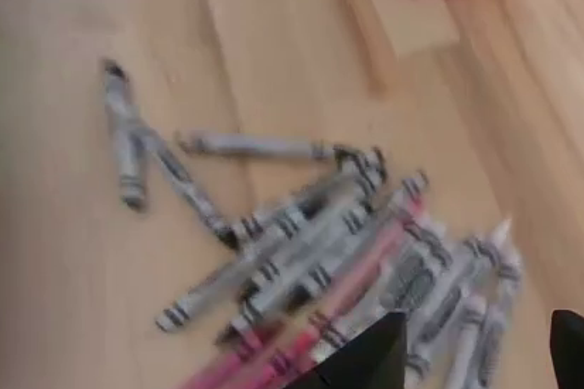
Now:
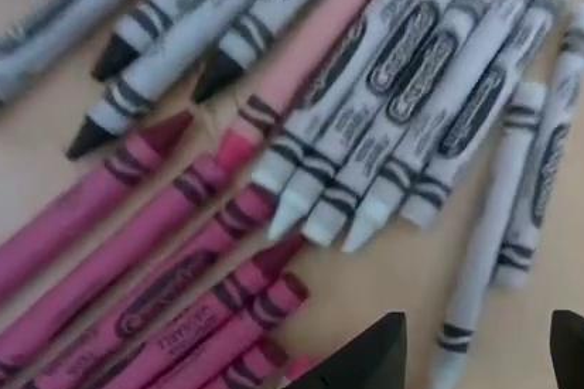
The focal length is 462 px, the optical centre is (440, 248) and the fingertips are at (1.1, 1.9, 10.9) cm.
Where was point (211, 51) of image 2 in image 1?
[296, 287]
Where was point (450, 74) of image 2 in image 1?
[429, 294]
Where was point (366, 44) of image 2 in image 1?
[380, 279]
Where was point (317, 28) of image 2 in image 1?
[354, 272]
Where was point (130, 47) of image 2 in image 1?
[256, 285]
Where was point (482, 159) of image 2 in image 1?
[449, 343]
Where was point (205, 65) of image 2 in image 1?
[293, 295]
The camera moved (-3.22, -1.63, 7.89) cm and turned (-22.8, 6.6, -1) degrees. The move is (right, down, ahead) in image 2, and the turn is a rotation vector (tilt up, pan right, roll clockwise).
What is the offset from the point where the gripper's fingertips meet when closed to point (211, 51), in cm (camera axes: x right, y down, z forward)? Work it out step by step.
In image 1: (296, 287)
Lens distortion: small
Without the rotation = (296, 287) rotated by (22.8, -6.6, 1) degrees = (227, 92)
Shift in y = 92 − 51 = 41 px
Pixels from centre = 92 − 248 = -156 px
Depth = (focal length × move down − pixels from centre × move ahead) / shift = (462 × (-1.63) − (-156) × 7.89) / 41 = (-753.06 − (-1230.84)) / 41 = 477.78 / 41 = 11.7 cm
Right of the camera = (x − centre x) × depth / focal length = (211 − 440) × 11.7 / 462 = -5.8 cm
Down from the camera = (y − centre y) × depth / focal length = (51 − 248) × 11.7 / 462 = -5.0 cm
Offset = (right, down, depth) − fingertips = (-5.8, -5.0, 11.7) − (1.1, 1.9, 10.9) = (-6.9, -6.9, 0.8) cm
Would closing now pinch that exact spot? no
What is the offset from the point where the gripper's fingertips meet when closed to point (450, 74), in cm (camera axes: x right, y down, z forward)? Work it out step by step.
In image 1: (429, 294)
Lens distortion: small
Without the rotation = (429, 294) rotated by (22.8, -6.6, 1) degrees = (374, 104)
Shift in x = 374 − 450 = -76 px
Pixels from centre = 374 − 440 = -66 px
Depth = (focal length × move right − pixels from centre × move ahead) / shift = (462 × (-3.22) − (-66) × 7.89) / (-76) = (-1487.64 − (-520.74)) / (-76) = -966.9 / (-76) = 12.7 cm
Right of the camera = (x − centre x) × depth / focal length = (450 − 440) × 12.7 / 462 = 0.3 cm
Down from the camera = (y − centre y) × depth / focal length = (74 − 248) × 12.7 / 462 = -4.8 cm
Offset = (right, down, depth) − fingertips = (0.3, -4.8, 12.7) − (1.1, 1.9, 10.9) = (-0.8, -6.7, 1.8) cm
Would closing now pinch that exact spot? no
